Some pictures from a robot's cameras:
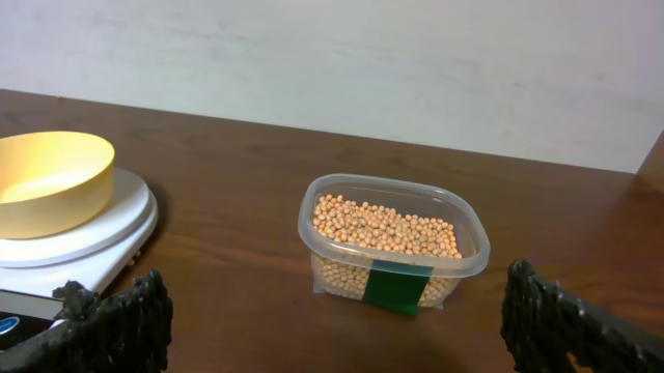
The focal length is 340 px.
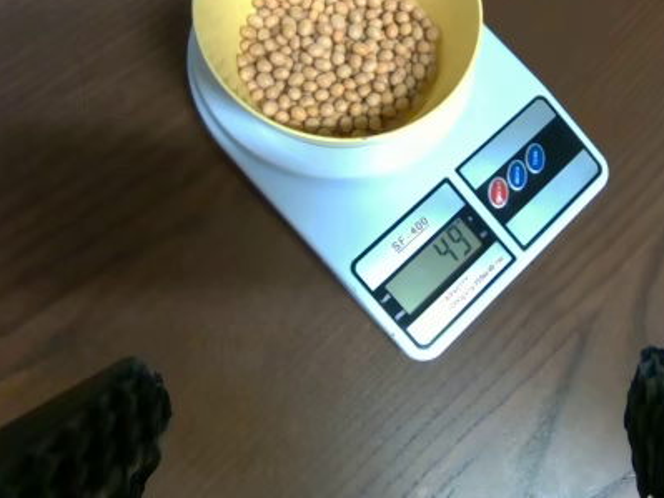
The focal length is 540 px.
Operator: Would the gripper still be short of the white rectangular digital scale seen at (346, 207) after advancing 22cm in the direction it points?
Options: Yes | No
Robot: No
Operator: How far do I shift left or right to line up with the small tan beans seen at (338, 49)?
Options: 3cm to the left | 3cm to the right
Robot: 3cm to the left
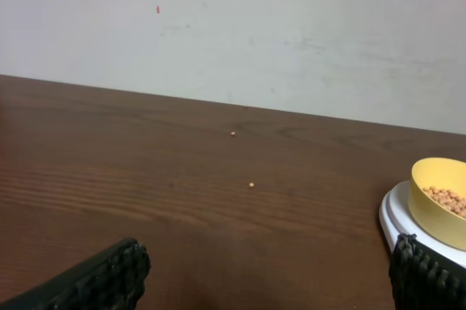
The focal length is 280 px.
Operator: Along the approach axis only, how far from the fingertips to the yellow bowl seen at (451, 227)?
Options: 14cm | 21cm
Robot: 14cm
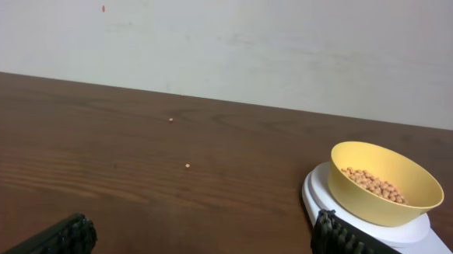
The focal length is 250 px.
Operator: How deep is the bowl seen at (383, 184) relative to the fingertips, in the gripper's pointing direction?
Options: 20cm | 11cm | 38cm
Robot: 20cm
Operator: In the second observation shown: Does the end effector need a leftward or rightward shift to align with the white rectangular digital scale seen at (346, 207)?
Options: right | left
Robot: left
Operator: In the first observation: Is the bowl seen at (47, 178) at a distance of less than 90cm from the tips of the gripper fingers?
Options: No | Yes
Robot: Yes
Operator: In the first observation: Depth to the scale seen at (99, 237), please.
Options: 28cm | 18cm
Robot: 28cm
